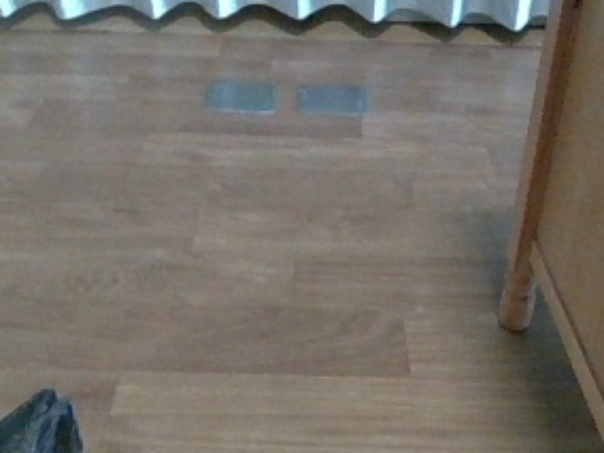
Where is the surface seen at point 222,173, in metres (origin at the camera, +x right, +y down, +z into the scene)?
(-0.125, -0.083, 1.352)

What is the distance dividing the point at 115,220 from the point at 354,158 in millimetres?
408

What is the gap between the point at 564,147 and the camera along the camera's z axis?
0.809m

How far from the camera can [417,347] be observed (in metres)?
0.971

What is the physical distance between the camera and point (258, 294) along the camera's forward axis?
106.5cm

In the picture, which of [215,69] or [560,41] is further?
[215,69]

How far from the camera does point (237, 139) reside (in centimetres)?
146.4

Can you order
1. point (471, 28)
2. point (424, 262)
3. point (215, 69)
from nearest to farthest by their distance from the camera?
point (424, 262), point (215, 69), point (471, 28)

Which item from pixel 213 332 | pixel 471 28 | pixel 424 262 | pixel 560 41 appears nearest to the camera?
pixel 560 41

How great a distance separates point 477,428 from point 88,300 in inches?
19.53

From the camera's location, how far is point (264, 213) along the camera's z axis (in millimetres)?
1237

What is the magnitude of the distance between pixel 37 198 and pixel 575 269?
824 millimetres

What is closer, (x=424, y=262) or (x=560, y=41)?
(x=560, y=41)

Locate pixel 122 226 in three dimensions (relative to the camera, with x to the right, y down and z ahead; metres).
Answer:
(-0.252, 0.001, 1.205)

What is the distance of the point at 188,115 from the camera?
60.77 inches

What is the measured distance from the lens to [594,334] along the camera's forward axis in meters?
0.714

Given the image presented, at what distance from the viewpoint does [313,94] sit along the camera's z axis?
1.638 m

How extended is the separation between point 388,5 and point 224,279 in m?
1.100

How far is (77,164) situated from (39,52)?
1.902ft

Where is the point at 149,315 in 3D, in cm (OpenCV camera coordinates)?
(-18.2, 10.8, 102.4)

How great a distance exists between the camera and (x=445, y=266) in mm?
1120

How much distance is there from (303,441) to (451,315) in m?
0.278
